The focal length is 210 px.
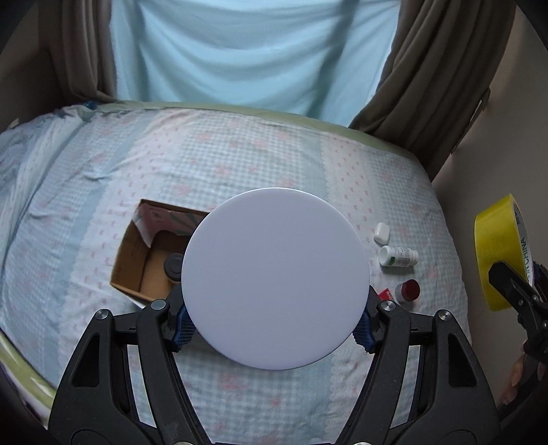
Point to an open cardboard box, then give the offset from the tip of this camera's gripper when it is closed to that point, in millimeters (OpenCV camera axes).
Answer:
(136, 259), offset (-259, 61, 198)

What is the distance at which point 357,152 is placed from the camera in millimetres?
671

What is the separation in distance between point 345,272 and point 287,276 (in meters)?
0.021

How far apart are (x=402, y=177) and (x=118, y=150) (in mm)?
962

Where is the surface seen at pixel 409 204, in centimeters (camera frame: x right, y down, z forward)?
(43.9, -1.6, 58.4)

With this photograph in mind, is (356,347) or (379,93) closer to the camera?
(356,347)

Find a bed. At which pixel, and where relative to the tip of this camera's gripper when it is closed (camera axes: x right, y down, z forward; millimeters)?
(260, 151), offset (-40, -203, 464)

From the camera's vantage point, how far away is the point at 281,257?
0.231 feet

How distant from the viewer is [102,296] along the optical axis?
11.84 inches

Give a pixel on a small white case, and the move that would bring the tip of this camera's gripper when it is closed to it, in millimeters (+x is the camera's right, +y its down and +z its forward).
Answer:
(382,233), offset (278, 27, 362)

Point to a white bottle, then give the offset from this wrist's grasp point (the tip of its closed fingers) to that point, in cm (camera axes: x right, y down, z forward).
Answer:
(398, 256), offset (29.5, 7.8, 29.8)

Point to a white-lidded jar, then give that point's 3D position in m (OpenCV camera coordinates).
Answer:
(276,277), at (0.001, 0.023, 0.068)

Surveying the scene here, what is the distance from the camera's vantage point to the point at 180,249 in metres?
0.399

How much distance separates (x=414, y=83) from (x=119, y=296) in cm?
105.2

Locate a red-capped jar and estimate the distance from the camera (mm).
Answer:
(407, 290), 390 mm

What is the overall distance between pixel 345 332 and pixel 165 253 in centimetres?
41.0

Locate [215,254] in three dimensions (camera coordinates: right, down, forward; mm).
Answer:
(-20, 16, 70)

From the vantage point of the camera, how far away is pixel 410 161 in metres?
0.716

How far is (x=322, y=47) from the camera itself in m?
0.671

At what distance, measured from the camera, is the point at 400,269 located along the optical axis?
457 mm

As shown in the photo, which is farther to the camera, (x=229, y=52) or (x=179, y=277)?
(x=229, y=52)

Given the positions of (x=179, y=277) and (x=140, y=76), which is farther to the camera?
(x=140, y=76)

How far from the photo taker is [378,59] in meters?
0.664
